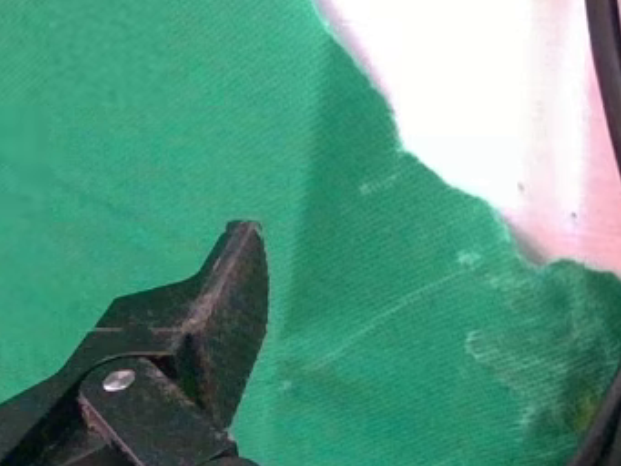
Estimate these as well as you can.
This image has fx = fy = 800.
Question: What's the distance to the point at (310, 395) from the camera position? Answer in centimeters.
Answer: I'd say 22.2 cm.

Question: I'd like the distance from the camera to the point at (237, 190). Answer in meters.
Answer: It's about 0.213 m away.

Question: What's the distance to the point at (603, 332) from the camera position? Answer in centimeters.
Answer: It's roughly 16.3 cm from the lens.

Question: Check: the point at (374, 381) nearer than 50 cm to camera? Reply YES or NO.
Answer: YES

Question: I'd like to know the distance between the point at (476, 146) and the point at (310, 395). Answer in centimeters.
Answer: They're about 8.8 cm apart.

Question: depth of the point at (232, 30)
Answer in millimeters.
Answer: Approximately 195 mm.

